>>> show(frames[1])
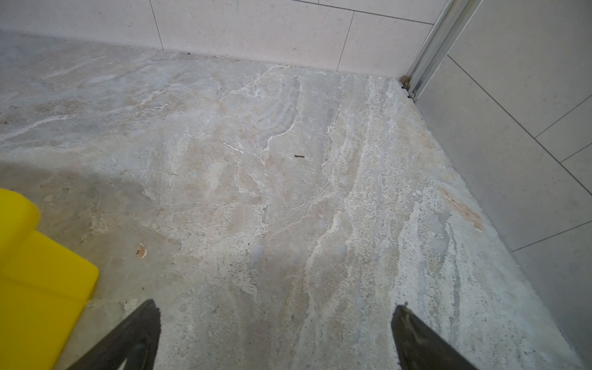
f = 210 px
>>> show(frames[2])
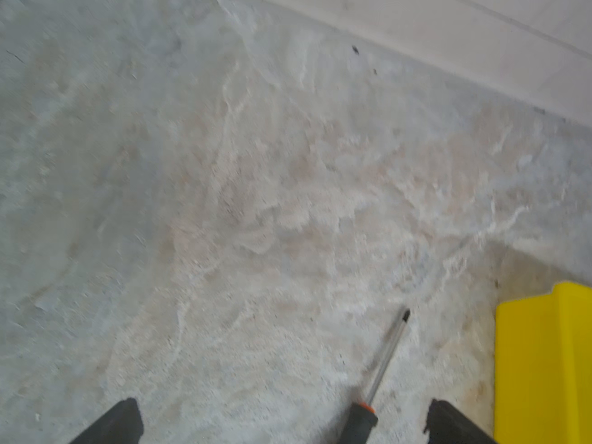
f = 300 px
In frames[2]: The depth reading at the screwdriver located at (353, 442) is 10 inches.
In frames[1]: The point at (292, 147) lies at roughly 10 inches from the camera.
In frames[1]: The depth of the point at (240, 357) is 5 inches.
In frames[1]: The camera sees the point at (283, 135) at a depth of 10 inches.
